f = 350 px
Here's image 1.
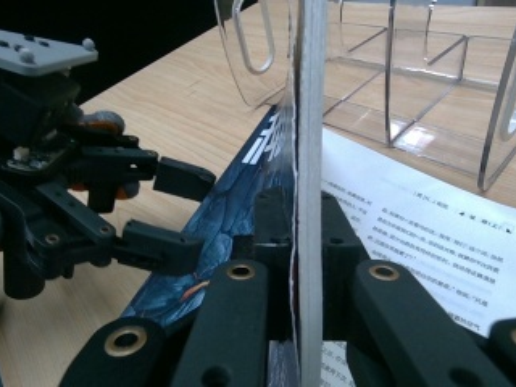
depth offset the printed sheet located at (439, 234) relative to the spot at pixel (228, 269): 139 mm.
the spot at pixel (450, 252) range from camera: 203 mm.
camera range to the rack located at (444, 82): 333 mm.
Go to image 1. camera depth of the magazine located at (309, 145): 64 mm.
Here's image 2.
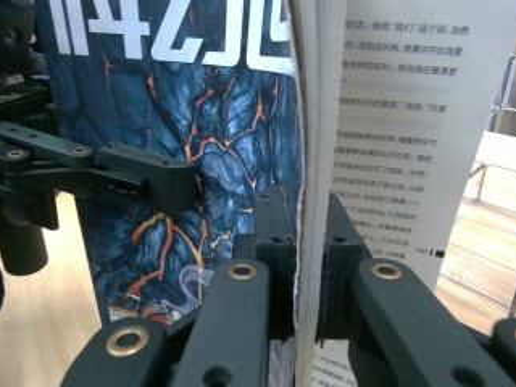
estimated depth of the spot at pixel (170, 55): 144 mm.
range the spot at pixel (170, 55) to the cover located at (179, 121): 30 mm.
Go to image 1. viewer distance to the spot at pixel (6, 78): 167 mm.
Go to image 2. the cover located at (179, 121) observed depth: 138 mm.
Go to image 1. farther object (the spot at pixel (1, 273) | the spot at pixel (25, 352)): The spot at pixel (1, 273).
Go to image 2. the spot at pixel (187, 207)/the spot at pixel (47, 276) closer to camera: The spot at pixel (187, 207).
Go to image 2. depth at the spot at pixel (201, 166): 145 mm.
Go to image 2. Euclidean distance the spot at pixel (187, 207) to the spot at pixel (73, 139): 72 mm.
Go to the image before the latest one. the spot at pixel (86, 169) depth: 215 mm.
